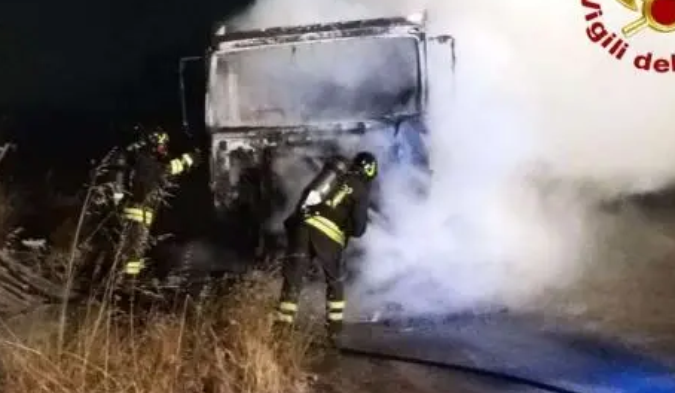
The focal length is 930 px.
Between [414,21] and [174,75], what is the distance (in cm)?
685

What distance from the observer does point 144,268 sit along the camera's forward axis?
7.63m

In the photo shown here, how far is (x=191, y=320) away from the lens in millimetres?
5461

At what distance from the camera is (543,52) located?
404 inches

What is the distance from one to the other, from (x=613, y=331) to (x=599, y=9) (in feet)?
18.0

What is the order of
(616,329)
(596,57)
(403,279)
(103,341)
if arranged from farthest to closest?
(596,57) > (403,279) > (616,329) > (103,341)

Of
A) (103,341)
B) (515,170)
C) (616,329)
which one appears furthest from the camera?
(515,170)

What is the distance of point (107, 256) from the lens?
751 centimetres

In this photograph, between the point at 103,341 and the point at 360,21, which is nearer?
the point at 103,341

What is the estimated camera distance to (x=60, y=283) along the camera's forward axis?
6.89 m

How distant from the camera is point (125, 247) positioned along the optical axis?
6.90 meters

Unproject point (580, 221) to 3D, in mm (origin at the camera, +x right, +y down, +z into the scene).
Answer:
(2492, 250, 9723)

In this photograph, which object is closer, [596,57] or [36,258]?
[36,258]

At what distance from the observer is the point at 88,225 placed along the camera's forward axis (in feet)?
27.4

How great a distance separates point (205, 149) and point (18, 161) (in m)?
6.68

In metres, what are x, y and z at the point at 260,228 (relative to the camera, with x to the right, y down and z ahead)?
(-0.63, 0.26, 7.62)

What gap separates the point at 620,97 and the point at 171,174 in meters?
6.44

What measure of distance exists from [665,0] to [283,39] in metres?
5.30

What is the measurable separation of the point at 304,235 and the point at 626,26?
680 centimetres

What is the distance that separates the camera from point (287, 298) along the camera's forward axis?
18.7 ft

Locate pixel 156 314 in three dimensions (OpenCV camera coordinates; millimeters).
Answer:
(-1015, 665, 5168)

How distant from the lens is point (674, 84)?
38.5ft

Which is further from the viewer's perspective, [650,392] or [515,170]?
[515,170]
